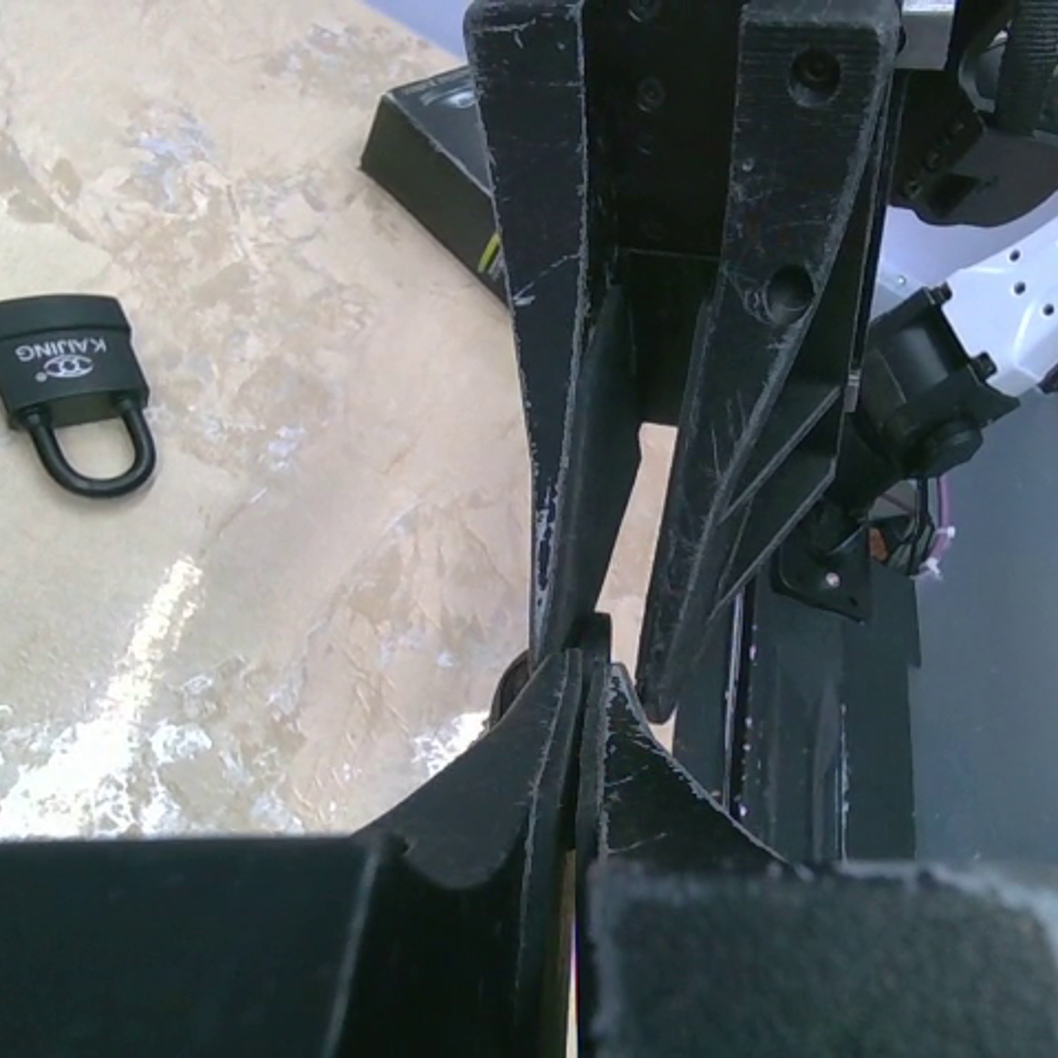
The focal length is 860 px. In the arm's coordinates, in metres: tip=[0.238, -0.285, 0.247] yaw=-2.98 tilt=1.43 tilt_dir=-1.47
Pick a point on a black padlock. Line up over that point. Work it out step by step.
Black padlock: at (58, 362)
Going straight down, the gripper lands at: (341, 905)
Error right in the image: about -0.152 m
Error up in the image: about 0.188 m
Image right, in the arm's axes = (cos(yaw), sin(yaw)) = (cos(-2.98), sin(-2.98)) = (-0.987, -0.161)
Image up, in the arm's axes = (-sin(yaw), cos(yaw)) = (0.161, -0.987)
Move = error right * image right + error up * image up = -0.152 * (-0.987, -0.161) + 0.188 * (0.161, -0.987) = (0.180, -0.161) m
Target = tip + move = (0.238, -0.285) + (0.180, -0.161) = (0.418, -0.446) m
Distance to move = sqrt(0.180^2 + (-0.161)^2) = 0.241 m
Lined up before moving (within 0.02 m)? 0.241 >= 0.02, so no
